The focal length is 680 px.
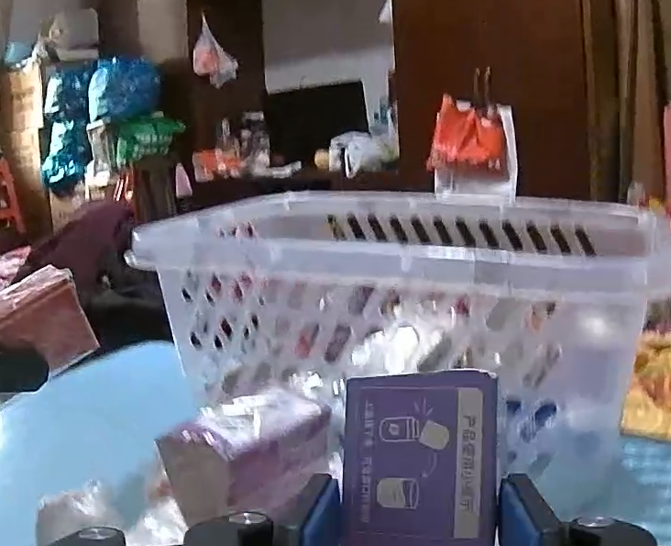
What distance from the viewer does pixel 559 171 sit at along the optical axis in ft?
7.787

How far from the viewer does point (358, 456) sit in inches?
5.00

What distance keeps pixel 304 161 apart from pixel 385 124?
0.444 metres

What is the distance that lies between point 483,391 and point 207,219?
33.4 cm

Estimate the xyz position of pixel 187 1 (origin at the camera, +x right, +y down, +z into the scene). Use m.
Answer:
(-0.777, -1.380, 3.243)

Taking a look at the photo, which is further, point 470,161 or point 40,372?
point 470,161

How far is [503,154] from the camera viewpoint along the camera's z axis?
2424 millimetres

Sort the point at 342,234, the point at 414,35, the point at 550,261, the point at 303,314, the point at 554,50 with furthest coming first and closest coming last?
the point at 414,35
the point at 554,50
the point at 342,234
the point at 303,314
the point at 550,261

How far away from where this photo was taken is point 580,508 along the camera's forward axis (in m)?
0.305

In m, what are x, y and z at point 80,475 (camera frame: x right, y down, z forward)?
(-0.151, 0.114, 0.367)

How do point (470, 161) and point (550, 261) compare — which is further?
point (470, 161)

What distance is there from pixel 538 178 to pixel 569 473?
226.4cm

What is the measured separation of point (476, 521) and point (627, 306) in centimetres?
17.9

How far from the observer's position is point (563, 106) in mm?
2323

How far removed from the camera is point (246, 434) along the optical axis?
22.7 cm

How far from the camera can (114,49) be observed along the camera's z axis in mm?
3606

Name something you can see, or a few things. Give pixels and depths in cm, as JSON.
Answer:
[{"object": "purple box", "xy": [420, 474], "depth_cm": 12.2}]

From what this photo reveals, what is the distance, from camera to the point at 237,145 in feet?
11.310
